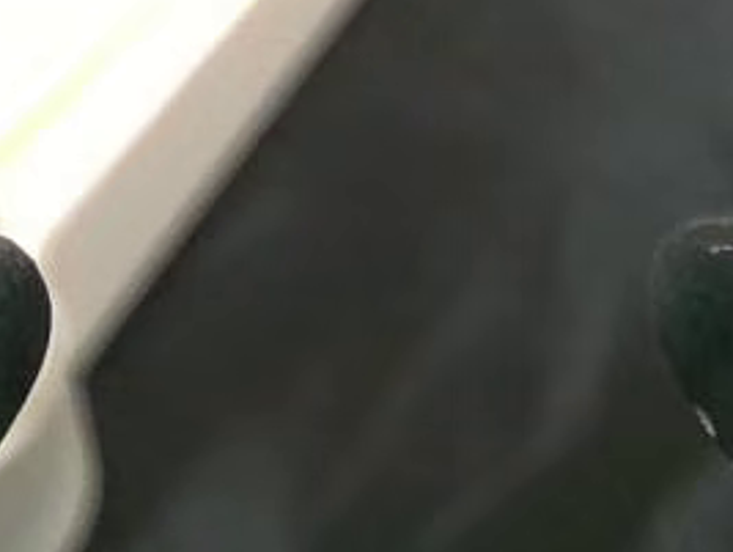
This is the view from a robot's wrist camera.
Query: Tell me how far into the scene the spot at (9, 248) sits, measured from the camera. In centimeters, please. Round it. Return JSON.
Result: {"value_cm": 10}
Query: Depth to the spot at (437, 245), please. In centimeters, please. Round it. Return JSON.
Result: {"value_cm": 22}
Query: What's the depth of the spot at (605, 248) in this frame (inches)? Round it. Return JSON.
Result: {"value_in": 9}
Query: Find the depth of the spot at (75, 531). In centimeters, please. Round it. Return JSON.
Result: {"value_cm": 17}
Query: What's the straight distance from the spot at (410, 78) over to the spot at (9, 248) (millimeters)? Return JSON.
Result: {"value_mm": 178}
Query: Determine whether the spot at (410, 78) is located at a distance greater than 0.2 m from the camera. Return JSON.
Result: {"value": true}
